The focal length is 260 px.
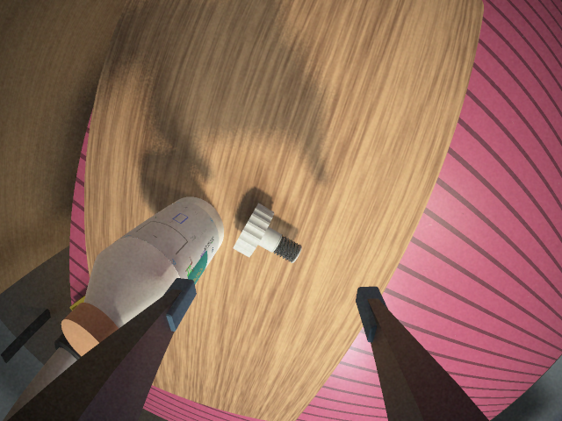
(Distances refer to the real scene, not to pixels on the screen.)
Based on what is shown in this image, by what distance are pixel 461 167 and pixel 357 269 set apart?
0.426 ft

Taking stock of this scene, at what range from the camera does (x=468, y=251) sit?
20.2 centimetres

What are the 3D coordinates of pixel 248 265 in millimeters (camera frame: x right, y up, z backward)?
(-29, -48, -219)

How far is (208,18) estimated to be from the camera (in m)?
0.158

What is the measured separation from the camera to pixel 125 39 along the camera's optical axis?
0.539ft

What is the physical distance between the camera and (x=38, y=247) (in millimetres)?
458

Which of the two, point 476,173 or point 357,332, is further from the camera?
point 357,332

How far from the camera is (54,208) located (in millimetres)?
489

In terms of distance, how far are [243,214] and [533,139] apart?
296 millimetres

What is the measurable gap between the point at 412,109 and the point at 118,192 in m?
0.265

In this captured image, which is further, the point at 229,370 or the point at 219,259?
the point at 229,370

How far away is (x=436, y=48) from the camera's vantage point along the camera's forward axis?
0.149 m

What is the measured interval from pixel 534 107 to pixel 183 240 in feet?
1.094

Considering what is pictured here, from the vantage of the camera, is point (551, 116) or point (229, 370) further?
point (229, 370)

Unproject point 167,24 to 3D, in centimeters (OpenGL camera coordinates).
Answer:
(-9.9, 15.4, -16.0)

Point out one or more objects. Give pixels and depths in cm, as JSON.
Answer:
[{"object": "bolt", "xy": [269, 238], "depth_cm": 18.1}, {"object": "bottle", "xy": [144, 269], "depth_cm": 10.9}]

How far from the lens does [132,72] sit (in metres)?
0.174

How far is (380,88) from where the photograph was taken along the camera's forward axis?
0.165 metres
